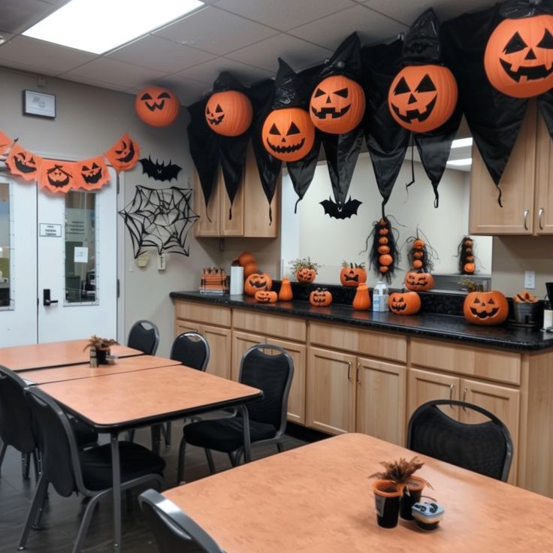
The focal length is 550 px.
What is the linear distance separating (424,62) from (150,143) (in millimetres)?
2899

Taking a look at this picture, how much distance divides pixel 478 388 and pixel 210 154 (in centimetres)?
336

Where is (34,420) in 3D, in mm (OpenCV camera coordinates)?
(-1104, 658, 2516)

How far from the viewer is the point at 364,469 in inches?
68.9

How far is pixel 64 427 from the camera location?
2094 millimetres

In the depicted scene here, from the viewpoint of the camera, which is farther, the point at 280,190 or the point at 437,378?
the point at 280,190

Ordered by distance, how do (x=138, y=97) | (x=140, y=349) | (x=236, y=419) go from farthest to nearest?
(x=138, y=97) > (x=140, y=349) > (x=236, y=419)

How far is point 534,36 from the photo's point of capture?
270cm

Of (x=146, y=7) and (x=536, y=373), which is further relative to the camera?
(x=146, y=7)

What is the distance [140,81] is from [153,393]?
319 centimetres

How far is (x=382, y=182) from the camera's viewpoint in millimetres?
3857

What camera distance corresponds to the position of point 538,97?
307 cm

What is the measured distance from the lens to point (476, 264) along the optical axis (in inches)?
312

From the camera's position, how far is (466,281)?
3.76 meters

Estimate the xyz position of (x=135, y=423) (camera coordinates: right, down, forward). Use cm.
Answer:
(-55, 58, 215)

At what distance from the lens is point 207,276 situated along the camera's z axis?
17.5ft

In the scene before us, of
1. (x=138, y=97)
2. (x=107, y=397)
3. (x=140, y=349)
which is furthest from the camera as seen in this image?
(x=138, y=97)

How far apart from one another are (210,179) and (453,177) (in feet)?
13.7

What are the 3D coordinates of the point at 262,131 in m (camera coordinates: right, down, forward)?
(-0.11, -1.16, 4.39)

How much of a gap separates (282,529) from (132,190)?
4.28 m

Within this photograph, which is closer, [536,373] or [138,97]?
[536,373]

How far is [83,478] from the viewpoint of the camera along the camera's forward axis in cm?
230

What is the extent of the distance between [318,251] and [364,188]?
975 mm
